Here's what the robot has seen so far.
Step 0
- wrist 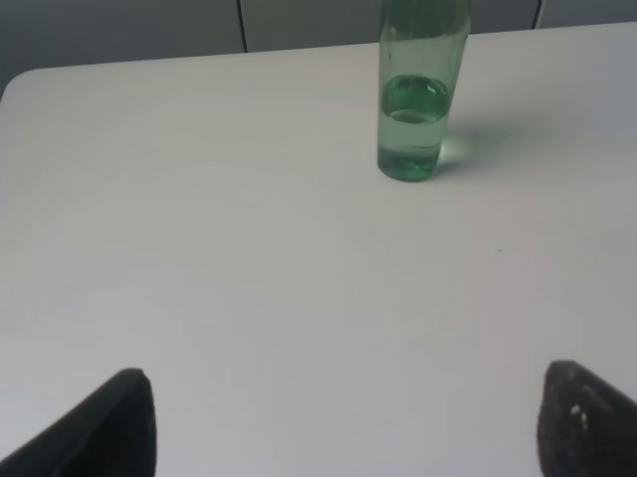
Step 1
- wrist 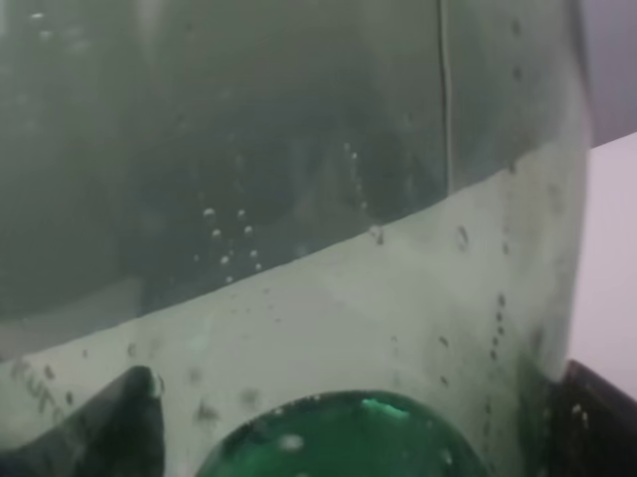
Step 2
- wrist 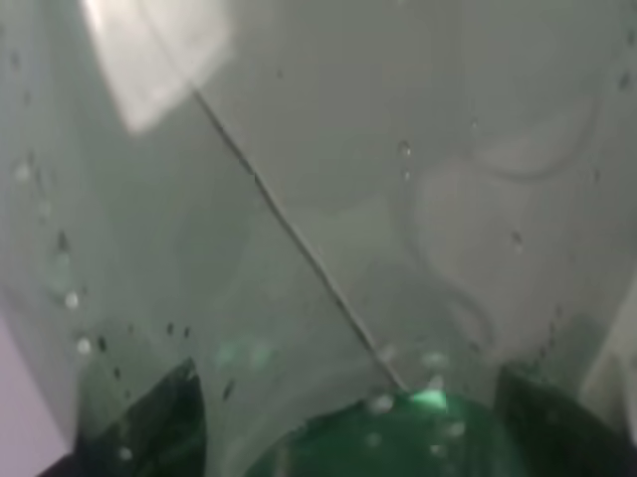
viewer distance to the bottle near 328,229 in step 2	30 centimeters
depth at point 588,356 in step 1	22 centimeters
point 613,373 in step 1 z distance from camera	21 centimeters
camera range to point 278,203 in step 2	30 centimeters
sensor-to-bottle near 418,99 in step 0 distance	47 centimeters
